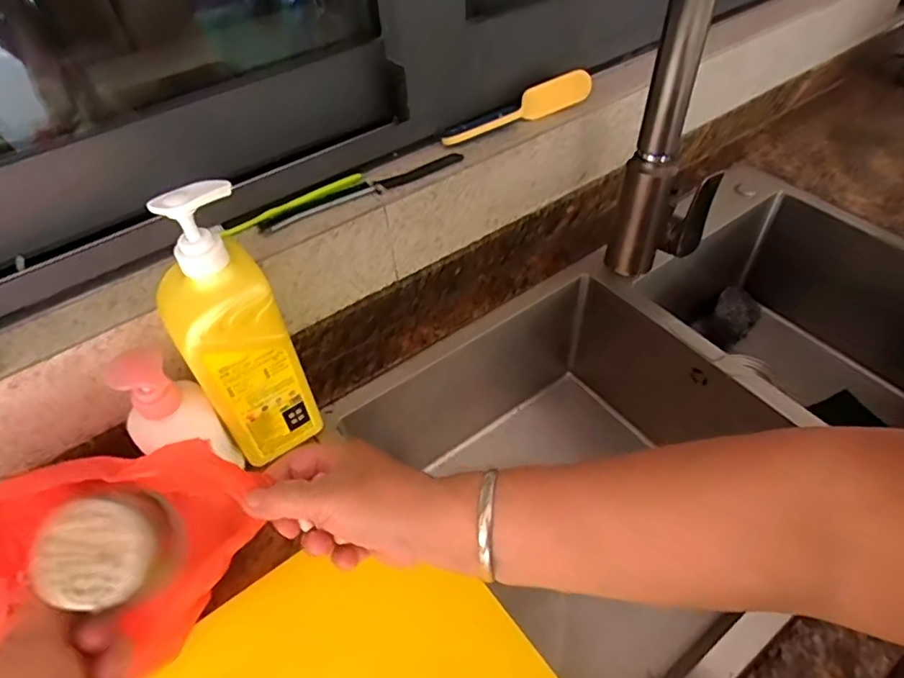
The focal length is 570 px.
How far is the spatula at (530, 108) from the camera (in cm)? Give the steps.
Edge pixels: (441, 140), (592, 80)
Actual size ≈ 19.4 cm
Apparent size = sqrt((592 - 441)^2 + (140 - 80)^2) = 162 px
Distance = focal length * actual size / apparent size = 570 * 19.4 / 162 = 68.3 cm
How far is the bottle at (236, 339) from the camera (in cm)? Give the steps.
Edge pixels: (171, 190), (276, 458)
Actual size ≈ 25.9 cm
Apparent size = sqrt((276 - 171)^2 + (458 - 190)^2) = 288 px
Distance = focal length * actual size / apparent size = 570 * 25.9 / 288 = 51.3 cm
